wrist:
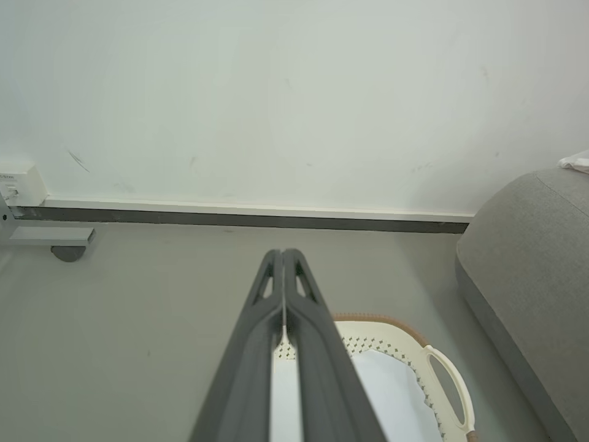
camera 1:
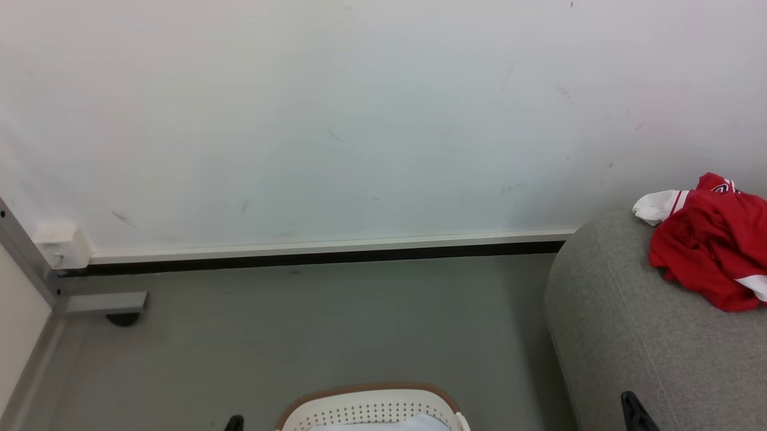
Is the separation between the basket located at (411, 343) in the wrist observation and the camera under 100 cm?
yes
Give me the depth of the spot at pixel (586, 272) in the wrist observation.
43.3 cm
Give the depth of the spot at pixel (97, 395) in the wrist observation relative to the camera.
45.4 cm
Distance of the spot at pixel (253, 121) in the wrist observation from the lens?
68.2 cm
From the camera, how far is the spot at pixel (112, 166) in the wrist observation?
70.0 cm
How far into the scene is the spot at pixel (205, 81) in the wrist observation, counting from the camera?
62.0 cm
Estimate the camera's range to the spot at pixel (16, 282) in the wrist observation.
59.8 cm
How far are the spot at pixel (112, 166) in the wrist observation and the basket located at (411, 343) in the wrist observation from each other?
73.9 cm
